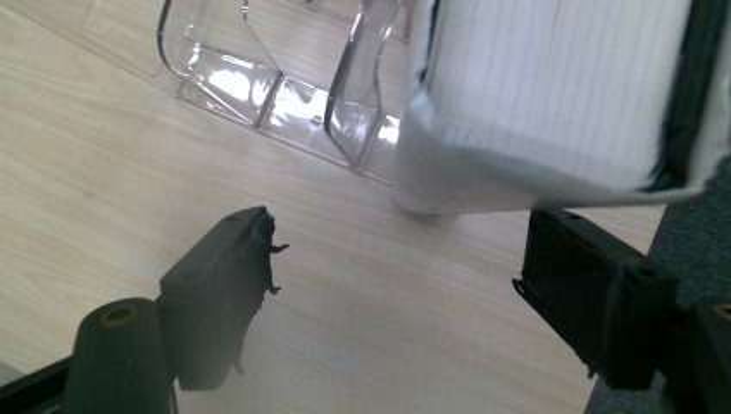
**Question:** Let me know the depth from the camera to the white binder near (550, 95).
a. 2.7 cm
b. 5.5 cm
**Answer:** b

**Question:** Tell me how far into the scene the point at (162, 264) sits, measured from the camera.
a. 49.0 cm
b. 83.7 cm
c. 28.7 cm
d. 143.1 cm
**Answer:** c

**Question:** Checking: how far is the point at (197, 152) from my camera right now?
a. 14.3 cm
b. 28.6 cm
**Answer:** b

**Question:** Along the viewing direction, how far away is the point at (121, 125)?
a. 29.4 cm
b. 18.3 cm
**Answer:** a

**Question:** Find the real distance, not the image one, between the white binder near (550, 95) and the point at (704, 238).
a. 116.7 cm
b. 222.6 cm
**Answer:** a

